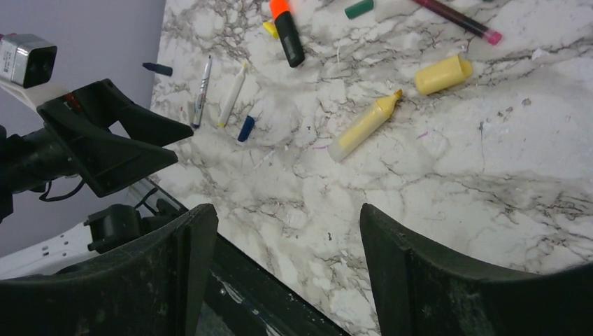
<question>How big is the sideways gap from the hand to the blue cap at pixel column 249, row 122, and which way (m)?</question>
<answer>0.067 metres to the left</answer>
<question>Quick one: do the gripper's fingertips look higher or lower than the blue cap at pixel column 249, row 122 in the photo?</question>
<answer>lower</answer>
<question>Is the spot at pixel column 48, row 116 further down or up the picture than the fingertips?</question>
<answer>up</answer>
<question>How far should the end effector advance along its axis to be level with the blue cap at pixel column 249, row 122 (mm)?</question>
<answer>approximately 268 millimetres</answer>
